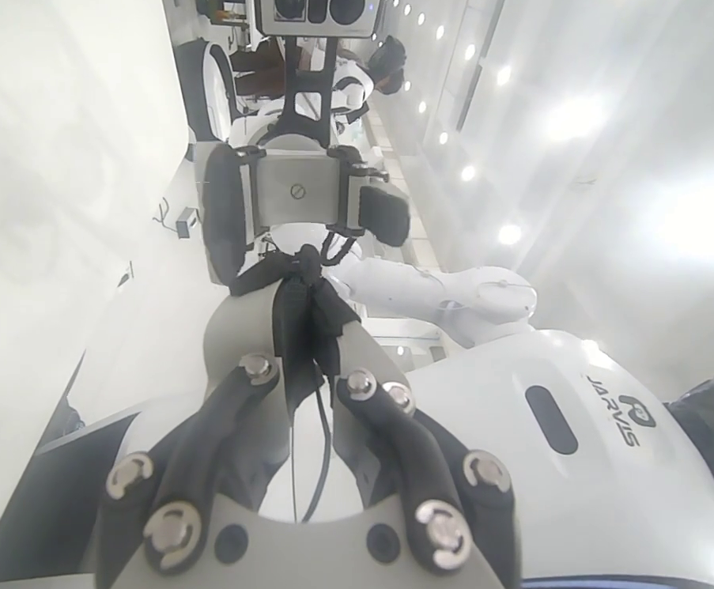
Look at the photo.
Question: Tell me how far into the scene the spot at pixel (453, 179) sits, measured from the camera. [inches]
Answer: The spot at pixel (453, 179) sits about 244.5in away.

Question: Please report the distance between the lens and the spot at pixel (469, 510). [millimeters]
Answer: The spot at pixel (469, 510) sits about 70mm away.

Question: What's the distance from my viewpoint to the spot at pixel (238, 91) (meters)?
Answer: About 2.303m from the camera.

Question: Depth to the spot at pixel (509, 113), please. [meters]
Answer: It's roughly 5.227m from the lens.

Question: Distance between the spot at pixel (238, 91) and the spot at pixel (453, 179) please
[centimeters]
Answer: Around 462.1cm, point to point.

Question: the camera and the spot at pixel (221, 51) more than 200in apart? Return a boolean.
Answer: false

